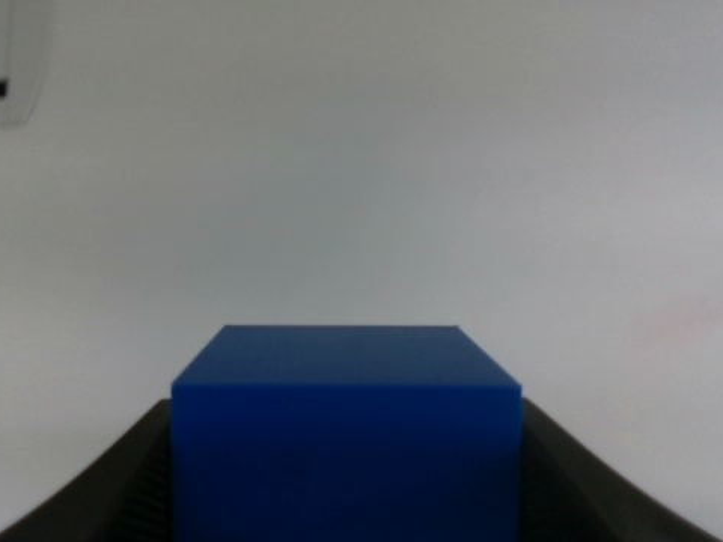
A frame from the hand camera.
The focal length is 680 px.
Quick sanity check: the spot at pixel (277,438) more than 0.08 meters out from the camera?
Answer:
Yes
